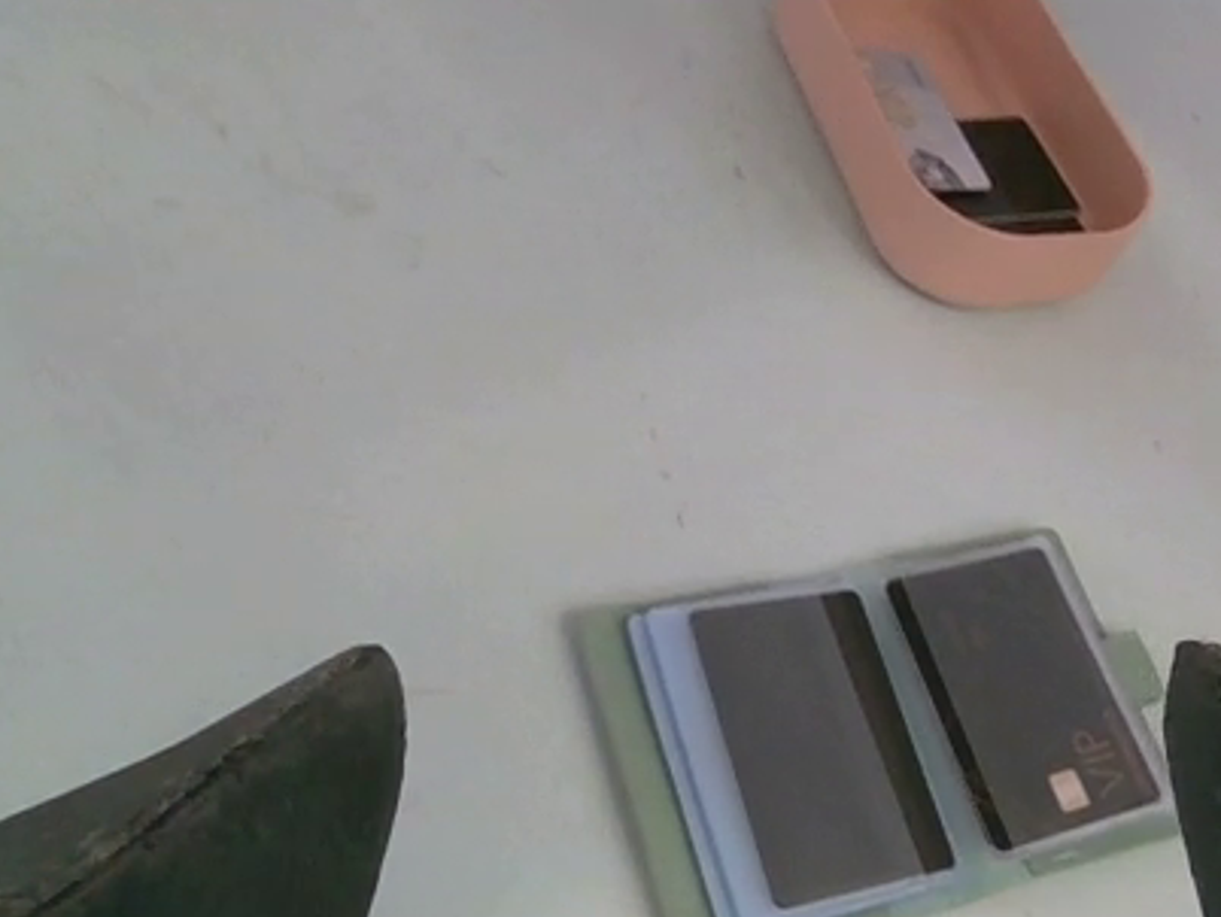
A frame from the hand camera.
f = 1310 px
Width across the striped card at pixel (815, 751), please. No need to be exact.
Answer:
2 inches
real length of the striped card at pixel (815, 751)? No need to be exact.
Answer:
3 inches
I'm trying to tell which is farther from the camera, the table at pixel (110, 241) or the black card at pixel (997, 168).
Answer:
the black card
closer one? the pink tray at pixel (1003, 274) / the striped card at pixel (815, 751)
Answer:
the striped card
Give me the depth of the VIP card at pixel (1031, 699). No need to be exact.
Answer:
15 inches
